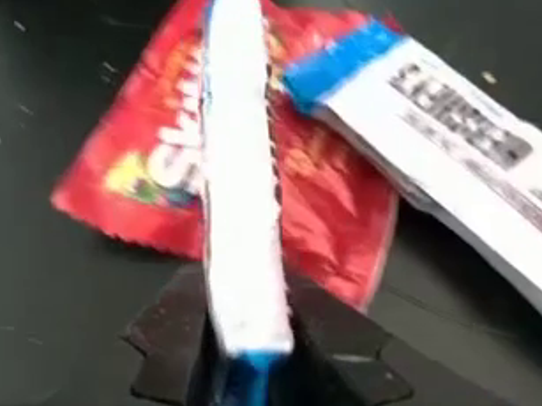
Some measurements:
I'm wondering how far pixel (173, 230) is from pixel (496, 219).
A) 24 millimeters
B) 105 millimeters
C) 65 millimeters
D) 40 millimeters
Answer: C) 65 millimeters
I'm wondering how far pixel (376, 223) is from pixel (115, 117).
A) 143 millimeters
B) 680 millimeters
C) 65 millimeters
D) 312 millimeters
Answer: C) 65 millimeters
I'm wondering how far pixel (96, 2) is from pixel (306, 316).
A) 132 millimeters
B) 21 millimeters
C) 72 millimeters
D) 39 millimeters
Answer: A) 132 millimeters
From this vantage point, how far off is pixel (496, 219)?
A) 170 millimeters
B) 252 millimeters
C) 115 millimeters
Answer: C) 115 millimeters
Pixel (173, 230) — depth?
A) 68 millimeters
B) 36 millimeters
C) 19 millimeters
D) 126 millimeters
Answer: D) 126 millimeters
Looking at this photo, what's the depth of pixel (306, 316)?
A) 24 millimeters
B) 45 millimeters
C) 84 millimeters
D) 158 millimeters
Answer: C) 84 millimeters
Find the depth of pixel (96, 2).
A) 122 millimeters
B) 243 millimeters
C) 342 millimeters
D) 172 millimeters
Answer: D) 172 millimeters
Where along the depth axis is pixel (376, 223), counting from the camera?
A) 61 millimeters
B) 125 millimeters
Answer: B) 125 millimeters
